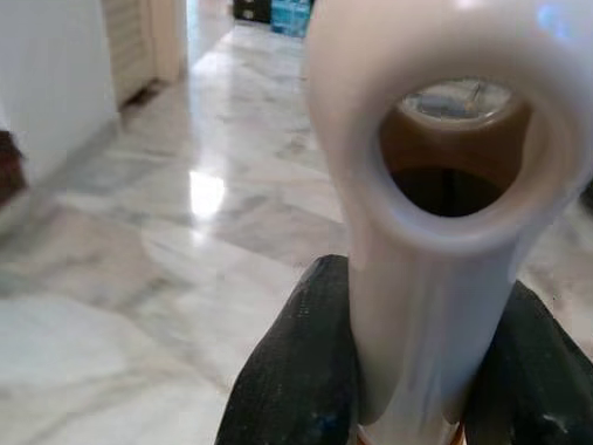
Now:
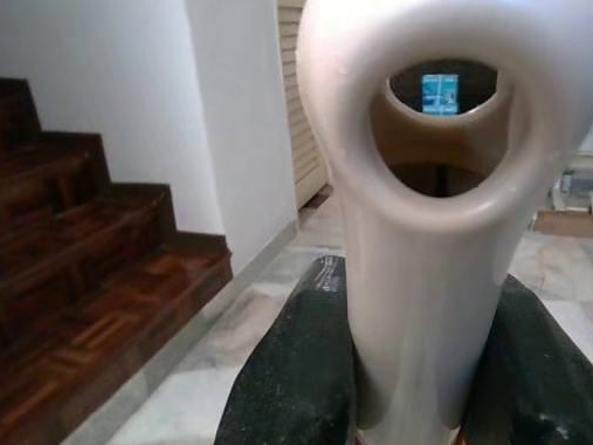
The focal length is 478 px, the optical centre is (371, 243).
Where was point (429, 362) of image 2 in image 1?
moved
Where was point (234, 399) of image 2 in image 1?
on the gripper
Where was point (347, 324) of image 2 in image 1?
on the gripper
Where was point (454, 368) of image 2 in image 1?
on the gripper
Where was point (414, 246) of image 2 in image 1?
moved
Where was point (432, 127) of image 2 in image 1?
moved
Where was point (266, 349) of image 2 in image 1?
on the gripper
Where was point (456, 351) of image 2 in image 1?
on the gripper
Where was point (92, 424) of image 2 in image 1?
out of view
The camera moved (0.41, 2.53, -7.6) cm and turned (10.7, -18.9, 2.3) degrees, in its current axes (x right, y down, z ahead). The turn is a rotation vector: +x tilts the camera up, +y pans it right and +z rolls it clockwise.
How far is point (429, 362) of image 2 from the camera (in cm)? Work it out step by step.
Match in image 1: it moved, so can't triangulate
Estimated depth ≈ 6.6 cm
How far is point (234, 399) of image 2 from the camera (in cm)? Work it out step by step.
Match in image 1: it moves with the camera, so can't triangulate
Estimated depth ≈ 6.6 cm
